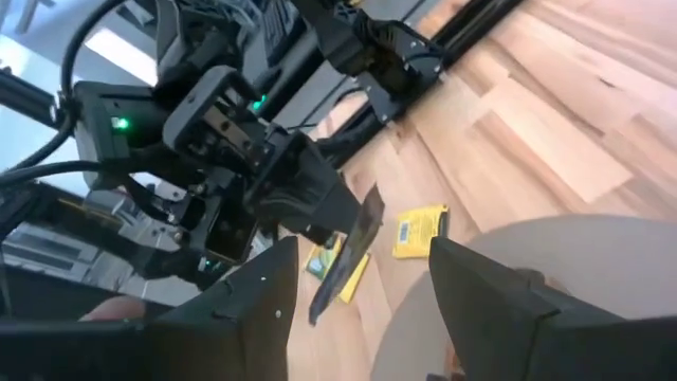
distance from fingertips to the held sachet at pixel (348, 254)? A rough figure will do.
9 centimetres

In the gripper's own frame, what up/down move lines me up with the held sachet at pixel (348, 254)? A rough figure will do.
down 5 centimetres

